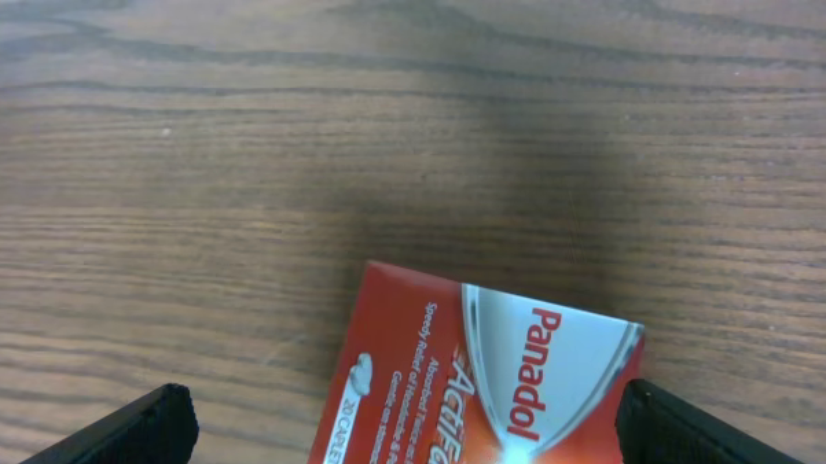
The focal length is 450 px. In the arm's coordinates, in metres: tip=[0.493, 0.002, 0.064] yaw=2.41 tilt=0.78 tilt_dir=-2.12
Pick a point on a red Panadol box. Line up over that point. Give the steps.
Red Panadol box: pixel (484, 372)
Where the gripper would land: (415, 399)
Error right in the picture ≈ 0.021 m
Error up in the picture ≈ 0.008 m
Picture right, in the arm's axes = (cos(yaw), sin(yaw)) = (cos(2.41), sin(2.41)) = (-0.744, 0.668)
Picture up, in the arm's axes = (-sin(yaw), cos(yaw)) = (-0.668, -0.744)
Move = error right × picture right + error up × picture up = 0.021 × (-0.744, 0.668) + 0.008 × (-0.668, -0.744) = (-0.021, 0.008) m
Target = tip + move = (0.493, 0.002) + (-0.021, 0.008) = (0.472, 0.010) m
Distance to move = √((-0.021)² + 0.008²) = 0.022 m
Lined up already (within 0.02 m)? 0.022 ≥ 0.02, so no
